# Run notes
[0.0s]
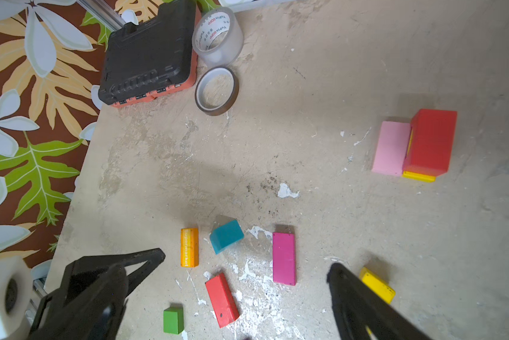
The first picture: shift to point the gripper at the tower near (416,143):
20.3 cm right, 0.5 cm up
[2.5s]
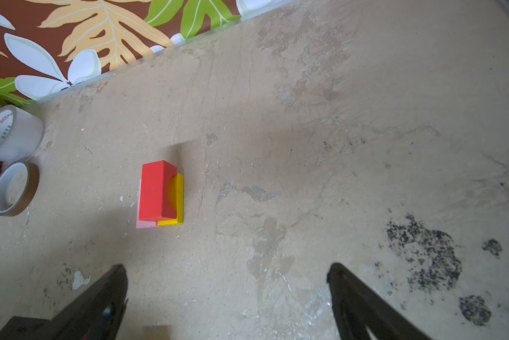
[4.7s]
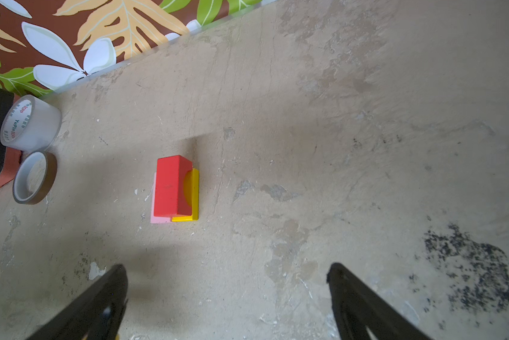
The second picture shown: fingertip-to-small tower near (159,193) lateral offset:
7.1 cm left
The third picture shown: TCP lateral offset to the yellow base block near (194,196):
3.5 cm left
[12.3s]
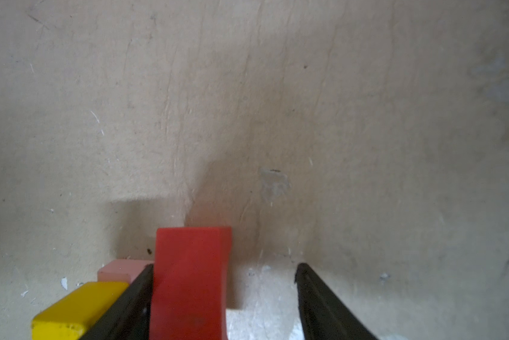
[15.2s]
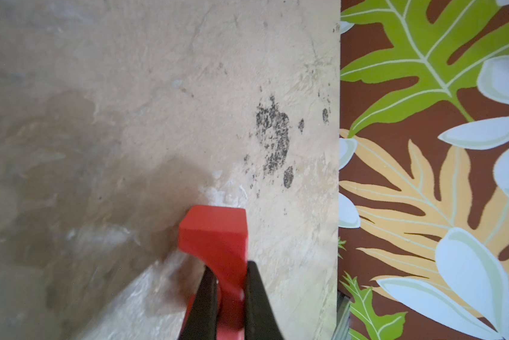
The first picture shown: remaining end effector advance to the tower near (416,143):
13.5 cm
